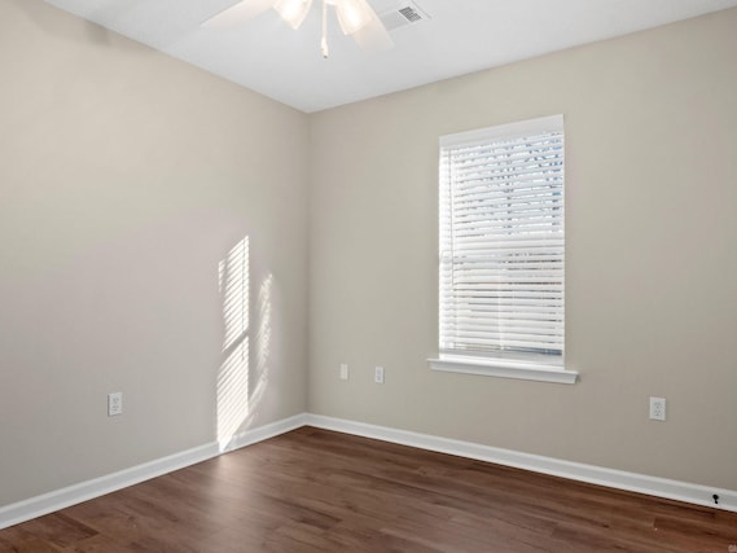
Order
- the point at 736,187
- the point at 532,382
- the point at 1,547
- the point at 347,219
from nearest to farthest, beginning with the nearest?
1. the point at 1,547
2. the point at 736,187
3. the point at 532,382
4. the point at 347,219

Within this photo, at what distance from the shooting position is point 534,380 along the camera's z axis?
3.36 meters

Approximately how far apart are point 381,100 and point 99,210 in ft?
7.22

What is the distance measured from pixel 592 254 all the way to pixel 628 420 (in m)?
0.98

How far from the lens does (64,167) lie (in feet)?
9.08

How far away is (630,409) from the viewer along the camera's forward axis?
3070mm

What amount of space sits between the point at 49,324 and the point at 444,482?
236 cm

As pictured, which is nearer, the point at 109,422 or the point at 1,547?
the point at 1,547

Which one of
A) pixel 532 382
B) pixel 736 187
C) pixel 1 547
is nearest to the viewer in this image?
pixel 1 547

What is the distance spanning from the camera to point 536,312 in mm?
3391

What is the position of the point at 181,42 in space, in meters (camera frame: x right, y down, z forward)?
(-1.12, -1.41, 3.14)

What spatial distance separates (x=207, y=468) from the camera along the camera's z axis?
333cm

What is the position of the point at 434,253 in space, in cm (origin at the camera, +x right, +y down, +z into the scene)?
(47, -17, 379)

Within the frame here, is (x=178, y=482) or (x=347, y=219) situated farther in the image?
(x=347, y=219)

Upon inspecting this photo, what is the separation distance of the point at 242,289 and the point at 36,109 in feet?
5.56

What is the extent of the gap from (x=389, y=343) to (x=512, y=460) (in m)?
1.17

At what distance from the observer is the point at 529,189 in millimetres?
3421

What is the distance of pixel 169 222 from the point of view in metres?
3.30

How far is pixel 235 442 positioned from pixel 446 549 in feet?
6.20

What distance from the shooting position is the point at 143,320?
3.14m

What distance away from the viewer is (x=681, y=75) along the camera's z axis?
116 inches

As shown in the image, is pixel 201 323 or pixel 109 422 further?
pixel 201 323

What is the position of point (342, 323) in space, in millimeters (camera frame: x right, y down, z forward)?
(-210, 376, 4246)
